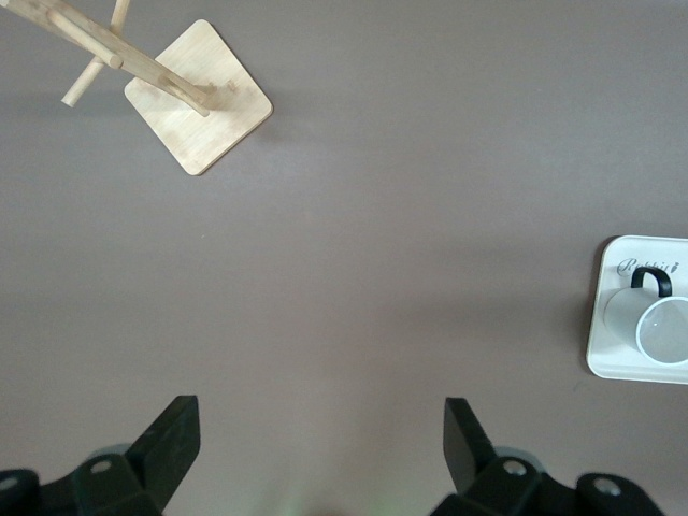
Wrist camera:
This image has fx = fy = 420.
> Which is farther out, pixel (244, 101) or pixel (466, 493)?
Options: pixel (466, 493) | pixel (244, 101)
pixel (244, 101)
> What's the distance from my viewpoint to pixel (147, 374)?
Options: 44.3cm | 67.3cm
67.3cm
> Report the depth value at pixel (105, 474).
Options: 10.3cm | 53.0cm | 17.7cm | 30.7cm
10.3cm
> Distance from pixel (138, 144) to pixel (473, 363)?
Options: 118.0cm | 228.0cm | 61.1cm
61.1cm
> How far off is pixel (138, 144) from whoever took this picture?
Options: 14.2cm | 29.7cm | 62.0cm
62.0cm
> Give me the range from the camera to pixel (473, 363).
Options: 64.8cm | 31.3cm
64.8cm
